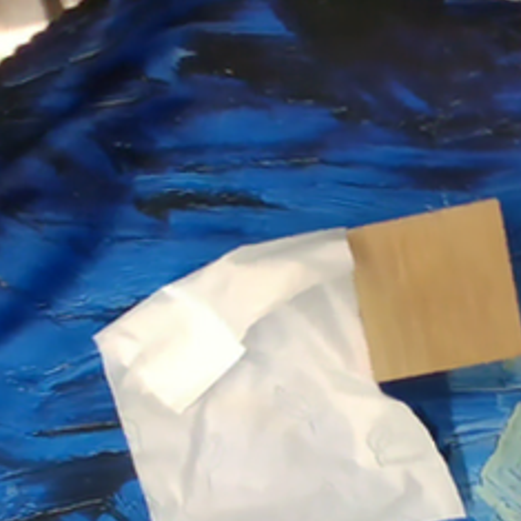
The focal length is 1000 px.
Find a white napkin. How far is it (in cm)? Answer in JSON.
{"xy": [289, 464], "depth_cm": 43.9}
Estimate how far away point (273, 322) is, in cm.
42.4
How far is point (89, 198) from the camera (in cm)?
43.7
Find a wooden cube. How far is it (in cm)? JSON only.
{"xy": [442, 320], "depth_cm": 38.0}
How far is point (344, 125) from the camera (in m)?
0.426
